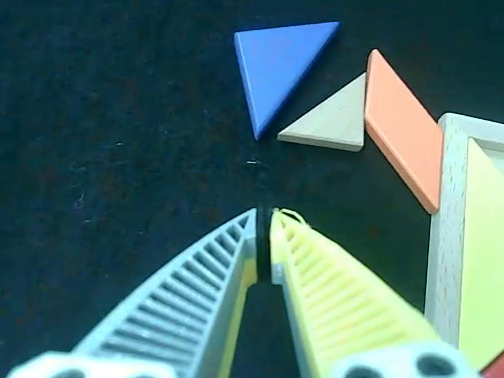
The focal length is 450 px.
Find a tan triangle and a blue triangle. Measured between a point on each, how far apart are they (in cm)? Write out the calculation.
Tan triangle: pixel (332, 125), depth ≈ 18.8 cm
Blue triangle: pixel (274, 57), depth ≈ 19.3 cm
Offset in the image plane ≈ 3.8 cm
Depth offset = 19.3 − 18.8 = 0.5 cm
Distance = √(offset in the image plane² + depth offset²) = √(3.8² + 0.5²) = 3.8 cm
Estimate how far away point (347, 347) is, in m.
0.08
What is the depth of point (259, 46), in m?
0.19
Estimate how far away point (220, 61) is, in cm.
19.7
